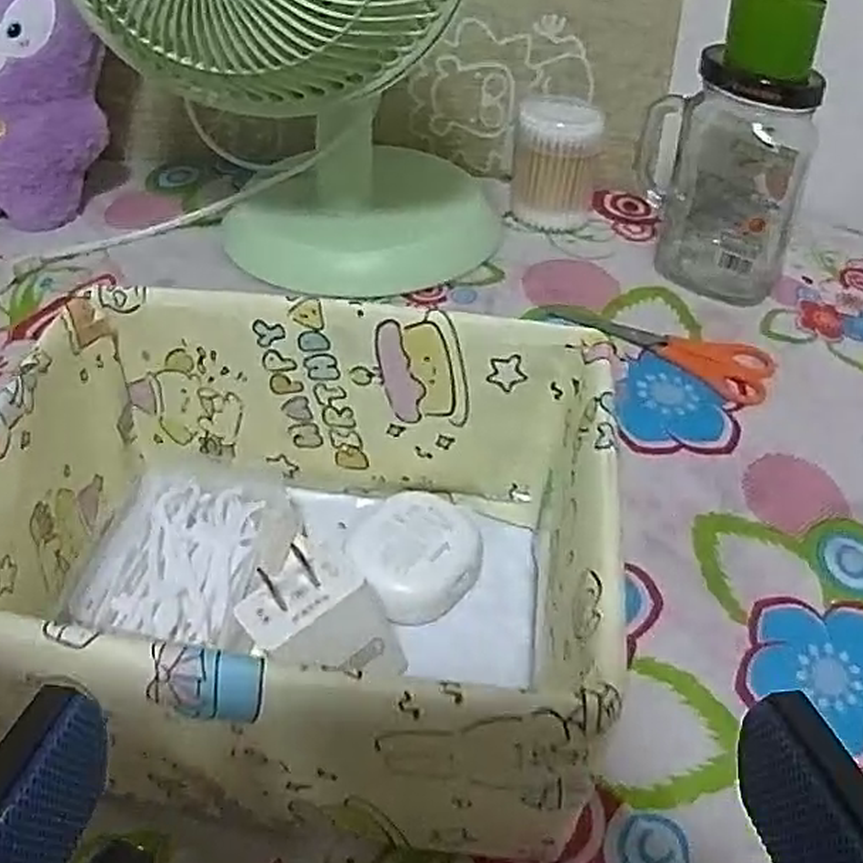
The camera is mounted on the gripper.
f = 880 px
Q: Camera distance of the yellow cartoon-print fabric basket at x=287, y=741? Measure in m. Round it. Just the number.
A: 0.20
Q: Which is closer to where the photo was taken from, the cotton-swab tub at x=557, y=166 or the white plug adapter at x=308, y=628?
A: white plug adapter
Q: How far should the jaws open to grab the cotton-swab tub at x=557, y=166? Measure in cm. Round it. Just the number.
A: 5
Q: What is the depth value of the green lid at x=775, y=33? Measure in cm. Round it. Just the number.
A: 39
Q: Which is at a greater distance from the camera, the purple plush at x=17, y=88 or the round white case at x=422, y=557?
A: purple plush
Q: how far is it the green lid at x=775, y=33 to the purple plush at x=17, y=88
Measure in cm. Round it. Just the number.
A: 46
